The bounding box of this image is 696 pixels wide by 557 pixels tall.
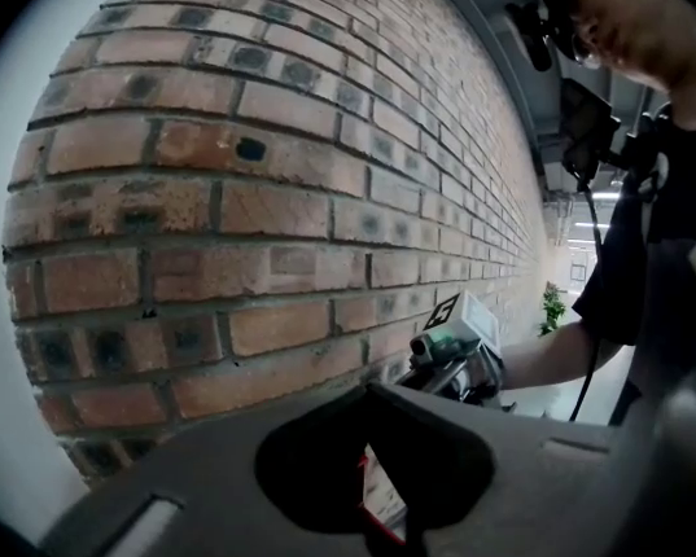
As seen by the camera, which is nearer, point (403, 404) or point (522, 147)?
point (403, 404)

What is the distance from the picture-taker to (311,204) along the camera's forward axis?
21.5cm

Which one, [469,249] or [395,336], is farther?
[469,249]

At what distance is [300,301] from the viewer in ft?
0.714

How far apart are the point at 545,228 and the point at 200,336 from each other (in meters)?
4.777

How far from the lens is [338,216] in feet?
0.776

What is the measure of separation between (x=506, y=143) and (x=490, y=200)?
587 mm

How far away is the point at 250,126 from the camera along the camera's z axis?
6.53 inches

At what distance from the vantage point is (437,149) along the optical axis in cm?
34.8

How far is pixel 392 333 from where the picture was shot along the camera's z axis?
1.026 ft

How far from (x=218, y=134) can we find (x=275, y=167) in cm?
6.7

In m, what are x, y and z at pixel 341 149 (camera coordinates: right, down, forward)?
(-0.011, -0.164, 0.228)

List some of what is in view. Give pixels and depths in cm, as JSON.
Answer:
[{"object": "red brick wall", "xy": [266, 184], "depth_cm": 18.5}]

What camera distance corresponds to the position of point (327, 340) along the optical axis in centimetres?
24.1

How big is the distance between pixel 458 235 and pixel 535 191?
2.633 metres

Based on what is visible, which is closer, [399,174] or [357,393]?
[357,393]

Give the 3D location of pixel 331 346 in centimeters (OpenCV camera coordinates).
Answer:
(-2.3, 8.8, 24.6)

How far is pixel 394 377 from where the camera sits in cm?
32.8
